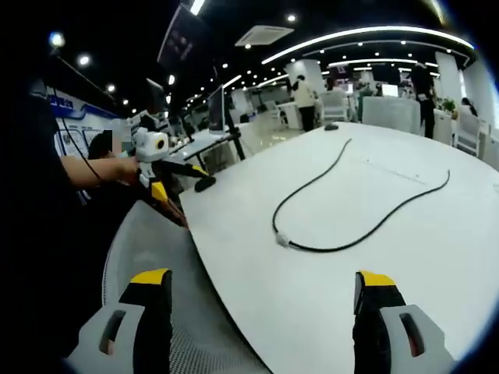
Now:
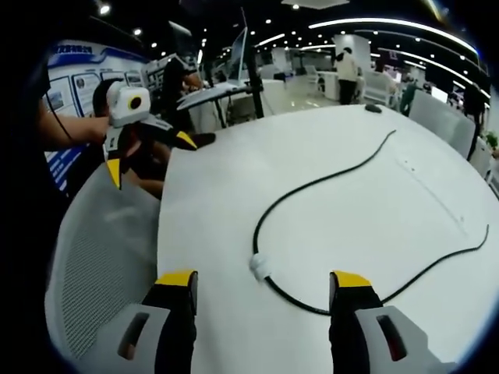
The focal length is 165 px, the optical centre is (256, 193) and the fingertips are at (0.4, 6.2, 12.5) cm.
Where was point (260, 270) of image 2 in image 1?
[285, 238]
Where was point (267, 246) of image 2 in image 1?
[282, 228]
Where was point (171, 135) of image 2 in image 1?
[188, 168]
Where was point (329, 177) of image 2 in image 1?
[309, 183]
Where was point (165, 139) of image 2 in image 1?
[183, 172]
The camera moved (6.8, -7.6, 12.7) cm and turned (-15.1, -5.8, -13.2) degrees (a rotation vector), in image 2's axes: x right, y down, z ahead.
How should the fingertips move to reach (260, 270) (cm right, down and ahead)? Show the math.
Match in image 1: (285, 238)
Lens distortion: small
Without the rotation = (285, 238) rotated by (15.1, 5.8, 13.2) degrees = (295, 201)
Parallax in y = 201 - 270 = -69 px
Pixels from centre = 201 - 193 = 8 px
Depth = (focal length * move down - pixels from centre * move ahead) / parallax = (165 * (-7.6) - 8 * 12.7) / (-69) = (-1254 - 101.6) / (-69) = -1355.6 / (-69) = 19.6 cm
Right of the camera: about 0.5 cm
Down from the camera: about 9.8 cm
Offset = (right, down, depth) - fingertips = (0.5, 9.8, 19.6) - (0.4, 6.2, 12.5) = (0.1, 3.6, 7.1) cm
Is that point where the fingertips would close? no
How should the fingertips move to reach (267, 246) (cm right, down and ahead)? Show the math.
Match in image 1: (282, 228)
Lens distortion: small
Without the rotation = (282, 228) rotated by (15.1, 5.8, 13.2) degrees = (295, 191)
Parallax in y = 191 - 246 = -55 px
Pixels from centre = 191 - 193 = -2 px
Depth = (focal length * move down - pixels from centre * move ahead) / parallax = (165 * (-7.6) - (-2) * 12.7) / (-55) = (-1254 - (-25.4)) / (-55) = -1228.6 / (-55) = 22.3 cm
Right of the camera: about 1.4 cm
Down from the camera: about 7.4 cm
Offset = (right, down, depth) - fingertips = (1.4, 7.4, 22.3) - (0.4, 6.2, 12.5) = (1.0, 1.2, 9.8) cm
Is that point where the fingertips would close? no
